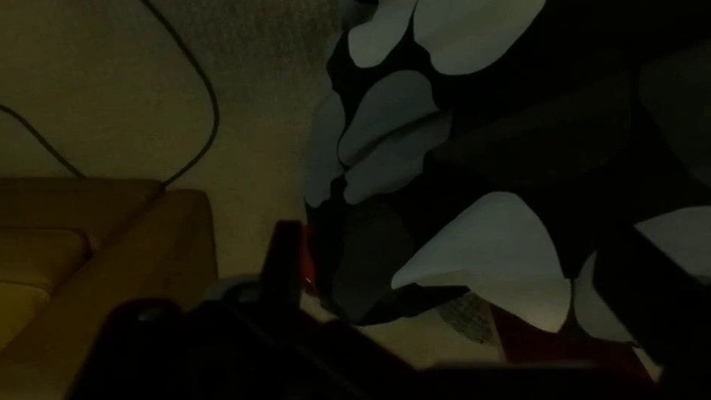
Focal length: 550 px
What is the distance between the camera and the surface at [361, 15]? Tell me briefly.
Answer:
Maybe 42.5cm.
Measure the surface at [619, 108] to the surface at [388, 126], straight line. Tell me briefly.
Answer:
Somewhere around 14.9cm.
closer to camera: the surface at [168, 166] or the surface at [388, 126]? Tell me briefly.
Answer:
The closer one is the surface at [388, 126].
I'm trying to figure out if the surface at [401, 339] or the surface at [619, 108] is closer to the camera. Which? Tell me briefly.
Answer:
That would be the surface at [619, 108].
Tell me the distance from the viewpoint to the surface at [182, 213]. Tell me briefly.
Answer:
99.9cm, roughly.
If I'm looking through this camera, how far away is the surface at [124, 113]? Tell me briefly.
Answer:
About 104.9cm from the camera.
